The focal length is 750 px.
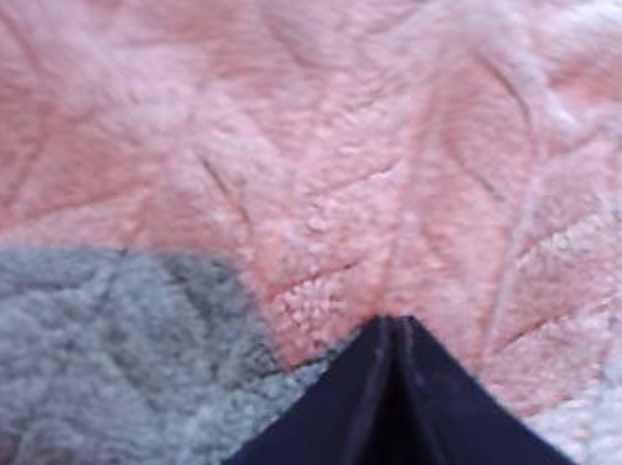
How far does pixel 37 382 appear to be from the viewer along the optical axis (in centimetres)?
12.0

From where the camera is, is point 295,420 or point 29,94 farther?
point 29,94

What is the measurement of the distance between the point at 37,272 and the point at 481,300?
73 mm

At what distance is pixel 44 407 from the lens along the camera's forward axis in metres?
0.12

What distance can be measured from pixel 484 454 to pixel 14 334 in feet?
0.25

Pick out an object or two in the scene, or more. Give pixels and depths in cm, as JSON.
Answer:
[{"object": "tea towel", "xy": [326, 102], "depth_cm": 14.0}]

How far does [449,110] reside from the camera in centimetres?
14.1

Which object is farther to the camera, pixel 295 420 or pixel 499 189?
pixel 499 189

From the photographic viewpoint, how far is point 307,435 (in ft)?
0.30

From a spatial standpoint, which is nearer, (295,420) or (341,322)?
(295,420)

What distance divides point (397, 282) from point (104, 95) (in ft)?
0.20

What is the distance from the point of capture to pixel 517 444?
3.45 inches

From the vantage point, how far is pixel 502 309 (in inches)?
5.03

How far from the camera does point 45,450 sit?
0.384ft

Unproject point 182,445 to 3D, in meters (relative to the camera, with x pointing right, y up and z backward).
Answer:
(-0.019, -0.032, -0.119)

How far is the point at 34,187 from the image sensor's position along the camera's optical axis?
131 mm

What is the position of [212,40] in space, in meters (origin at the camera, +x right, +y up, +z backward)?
(-0.019, 0.036, -0.142)

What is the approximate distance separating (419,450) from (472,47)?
8.1 centimetres
